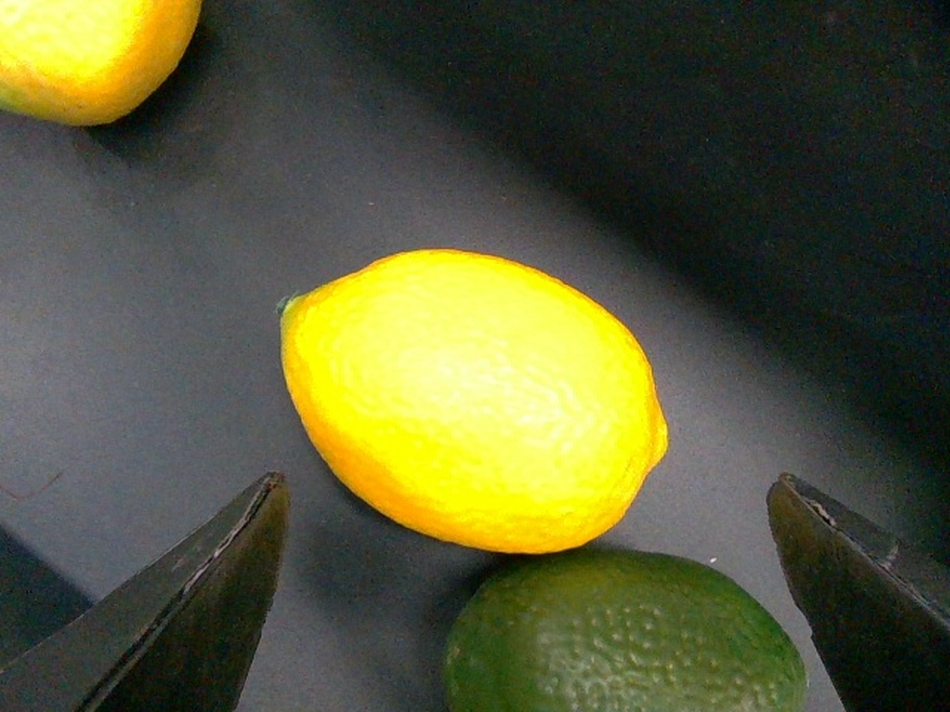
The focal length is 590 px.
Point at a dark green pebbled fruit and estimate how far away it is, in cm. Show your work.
Pixel: (624, 641)
Endpoints: (451, 628), (781, 628)
Apparent span = 781 - 451 = 330 px
Physical span ≈ 7.4 cm
Distance = focal length · physical span / apparent span = 590 · 7.4 / 330 = 13.2 cm
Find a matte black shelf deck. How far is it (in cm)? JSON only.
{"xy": [150, 295], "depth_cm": 17.3}
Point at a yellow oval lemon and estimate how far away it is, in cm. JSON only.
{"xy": [471, 398], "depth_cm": 11.6}
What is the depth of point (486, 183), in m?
0.184
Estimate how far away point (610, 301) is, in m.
0.180
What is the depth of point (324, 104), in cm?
18.5
